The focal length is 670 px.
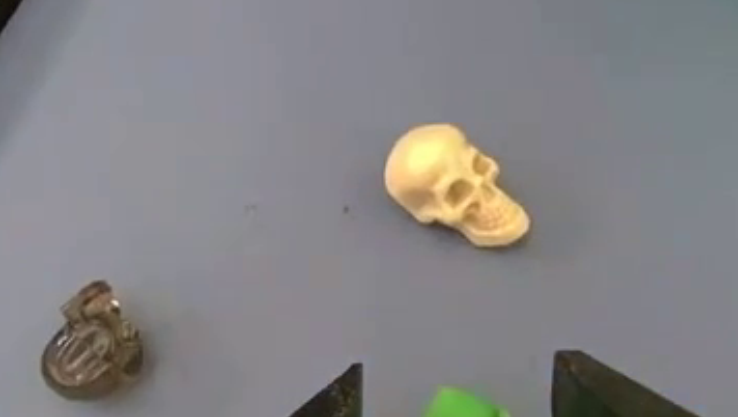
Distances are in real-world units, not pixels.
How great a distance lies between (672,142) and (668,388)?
5.9 centimetres

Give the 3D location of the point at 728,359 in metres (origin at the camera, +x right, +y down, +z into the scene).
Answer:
(0.071, 0.030, 0.129)

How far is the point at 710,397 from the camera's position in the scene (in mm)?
126

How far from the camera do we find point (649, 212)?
149mm

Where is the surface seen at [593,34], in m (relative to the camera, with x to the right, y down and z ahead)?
(0.058, -0.045, 0.176)

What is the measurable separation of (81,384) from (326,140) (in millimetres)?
81

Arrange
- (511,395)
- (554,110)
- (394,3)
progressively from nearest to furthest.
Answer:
(511,395) → (554,110) → (394,3)

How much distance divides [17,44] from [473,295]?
0.160 metres

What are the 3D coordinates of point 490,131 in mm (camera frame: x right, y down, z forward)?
(30, -18, 166)

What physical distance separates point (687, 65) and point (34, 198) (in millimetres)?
170

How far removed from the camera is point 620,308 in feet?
0.454

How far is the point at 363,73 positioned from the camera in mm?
182

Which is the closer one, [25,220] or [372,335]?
[372,335]

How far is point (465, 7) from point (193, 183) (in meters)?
0.087

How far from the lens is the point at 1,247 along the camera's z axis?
0.173 m

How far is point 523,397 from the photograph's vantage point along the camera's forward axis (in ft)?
0.434

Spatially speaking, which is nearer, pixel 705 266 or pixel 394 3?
pixel 705 266

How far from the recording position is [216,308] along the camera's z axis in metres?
0.154

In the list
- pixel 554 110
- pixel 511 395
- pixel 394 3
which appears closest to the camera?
pixel 511 395

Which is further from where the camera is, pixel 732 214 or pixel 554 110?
pixel 554 110

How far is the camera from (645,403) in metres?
0.081

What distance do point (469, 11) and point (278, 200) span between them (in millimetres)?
74

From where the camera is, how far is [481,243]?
150 mm
